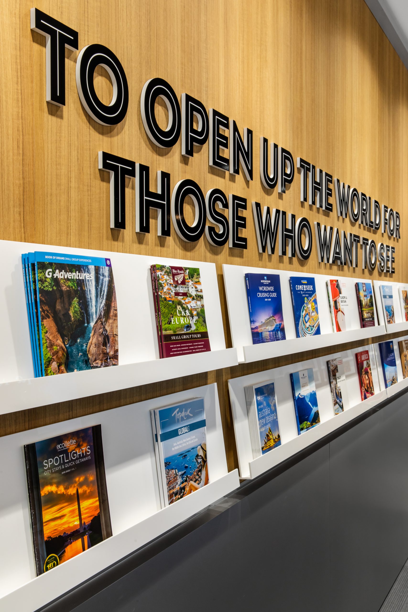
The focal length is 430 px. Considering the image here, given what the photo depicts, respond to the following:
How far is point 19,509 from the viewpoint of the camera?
892 millimetres

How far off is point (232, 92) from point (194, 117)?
10.9 inches

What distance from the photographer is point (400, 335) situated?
3.21 m

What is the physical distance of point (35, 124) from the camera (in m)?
0.99

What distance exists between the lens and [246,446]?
5.05 feet

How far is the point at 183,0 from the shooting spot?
1.40 m

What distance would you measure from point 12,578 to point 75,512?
0.17 meters

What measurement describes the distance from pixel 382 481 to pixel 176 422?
2.00m

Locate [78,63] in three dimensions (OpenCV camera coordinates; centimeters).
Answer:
(-31, -61, 107)

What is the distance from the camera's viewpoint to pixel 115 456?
109cm

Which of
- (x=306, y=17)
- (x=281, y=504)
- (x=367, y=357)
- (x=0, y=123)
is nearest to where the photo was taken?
(x=0, y=123)

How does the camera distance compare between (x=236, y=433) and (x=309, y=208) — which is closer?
(x=236, y=433)

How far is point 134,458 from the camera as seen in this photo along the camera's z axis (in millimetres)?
1134

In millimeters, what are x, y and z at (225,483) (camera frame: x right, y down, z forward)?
(68, 552, 1329)

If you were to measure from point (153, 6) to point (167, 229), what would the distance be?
2.18ft

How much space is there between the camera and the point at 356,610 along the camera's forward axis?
2.28m

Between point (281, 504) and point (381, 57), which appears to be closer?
point (281, 504)

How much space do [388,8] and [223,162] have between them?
2.17 m

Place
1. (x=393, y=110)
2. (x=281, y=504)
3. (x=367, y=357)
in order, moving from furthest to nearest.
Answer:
(x=393, y=110) → (x=367, y=357) → (x=281, y=504)

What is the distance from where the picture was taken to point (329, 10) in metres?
2.28

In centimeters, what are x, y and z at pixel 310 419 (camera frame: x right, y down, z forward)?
(47, 50, 190)

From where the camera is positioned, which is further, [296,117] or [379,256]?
[379,256]

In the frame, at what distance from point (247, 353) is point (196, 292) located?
0.30 meters
